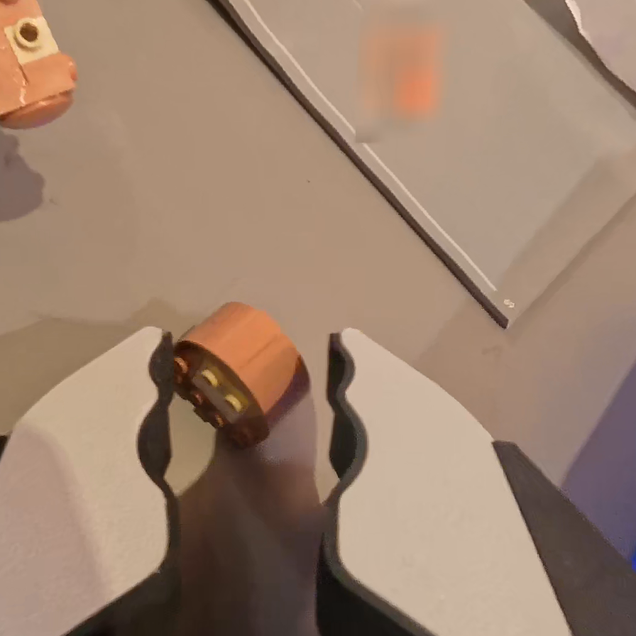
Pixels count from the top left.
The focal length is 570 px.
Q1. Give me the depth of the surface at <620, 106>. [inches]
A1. 10.6 inches.

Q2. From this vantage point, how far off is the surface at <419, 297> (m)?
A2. 0.193 meters.

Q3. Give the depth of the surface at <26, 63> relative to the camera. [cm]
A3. 10.7 centimeters.

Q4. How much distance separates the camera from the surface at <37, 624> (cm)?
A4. 5.8 centimeters.

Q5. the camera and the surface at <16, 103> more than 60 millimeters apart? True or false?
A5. True.

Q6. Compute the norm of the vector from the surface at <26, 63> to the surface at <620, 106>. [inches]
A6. 9.6 inches.

